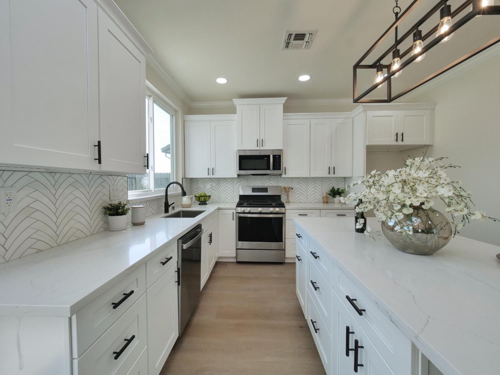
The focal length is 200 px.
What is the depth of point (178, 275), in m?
1.494
